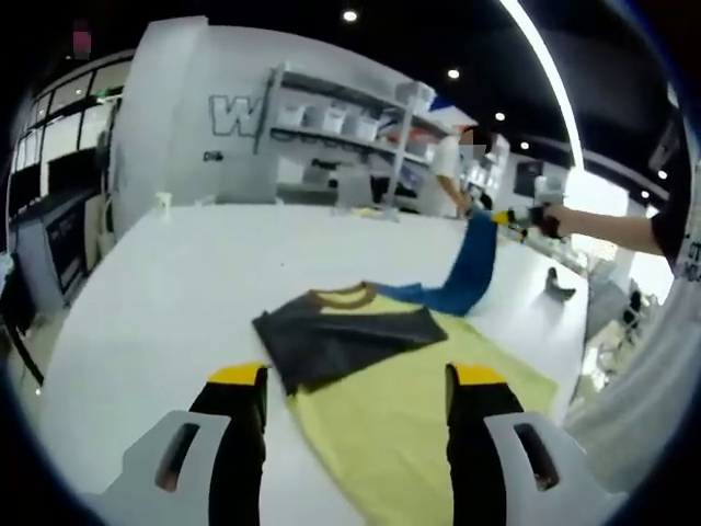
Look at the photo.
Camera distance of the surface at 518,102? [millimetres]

It's roughly 2606 millimetres from the lens.

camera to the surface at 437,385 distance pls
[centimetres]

About 27.6 centimetres.

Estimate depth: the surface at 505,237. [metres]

Depth: 1.707 metres.

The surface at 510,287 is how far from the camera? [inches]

Somewhere near 26.4 inches.

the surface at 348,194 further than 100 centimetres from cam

yes

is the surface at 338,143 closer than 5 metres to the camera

yes

